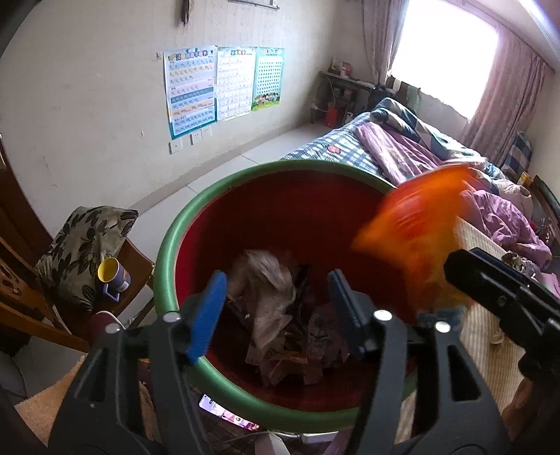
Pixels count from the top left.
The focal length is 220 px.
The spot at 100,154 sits 0.82 meters from the camera.
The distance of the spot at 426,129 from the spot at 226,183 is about 1.72 meters.
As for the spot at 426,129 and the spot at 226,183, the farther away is the spot at 426,129.
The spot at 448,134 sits 1.94 meters from the camera.
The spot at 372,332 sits 0.07 meters from the camera.
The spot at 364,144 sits 1.22 meters from the camera.
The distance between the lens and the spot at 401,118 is 1.41 meters.
